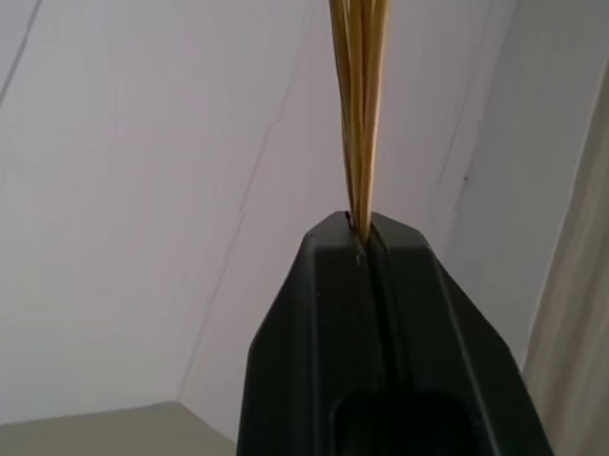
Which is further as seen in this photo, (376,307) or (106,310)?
(106,310)

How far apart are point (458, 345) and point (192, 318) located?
0.803 meters

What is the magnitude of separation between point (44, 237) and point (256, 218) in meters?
0.355

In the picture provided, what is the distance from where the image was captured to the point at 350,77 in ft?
0.268

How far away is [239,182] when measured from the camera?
835mm

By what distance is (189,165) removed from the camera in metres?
0.748

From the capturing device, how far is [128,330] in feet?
2.433

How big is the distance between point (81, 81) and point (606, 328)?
1.191 metres

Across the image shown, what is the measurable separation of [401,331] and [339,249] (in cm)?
1.6

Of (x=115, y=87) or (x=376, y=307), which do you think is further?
(x=115, y=87)

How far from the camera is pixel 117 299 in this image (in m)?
0.710

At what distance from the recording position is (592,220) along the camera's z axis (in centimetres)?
129.0

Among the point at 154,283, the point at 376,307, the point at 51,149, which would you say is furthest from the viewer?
the point at 154,283

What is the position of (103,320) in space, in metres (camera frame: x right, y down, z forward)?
(-0.249, 0.114, 0.699)

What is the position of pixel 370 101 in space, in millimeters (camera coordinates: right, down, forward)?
(9, -18, 79)

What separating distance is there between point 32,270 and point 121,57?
251mm

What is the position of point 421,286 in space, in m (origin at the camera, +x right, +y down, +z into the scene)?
(0.015, 0.007, 0.070)

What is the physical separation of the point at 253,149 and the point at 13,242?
37.0 cm

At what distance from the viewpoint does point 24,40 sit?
0.521 meters

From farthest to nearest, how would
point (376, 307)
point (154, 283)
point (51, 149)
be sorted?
point (154, 283)
point (51, 149)
point (376, 307)

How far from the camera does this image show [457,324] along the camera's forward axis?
0.219 ft

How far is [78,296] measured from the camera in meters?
0.659

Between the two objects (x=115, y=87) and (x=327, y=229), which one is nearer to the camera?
(x=327, y=229)
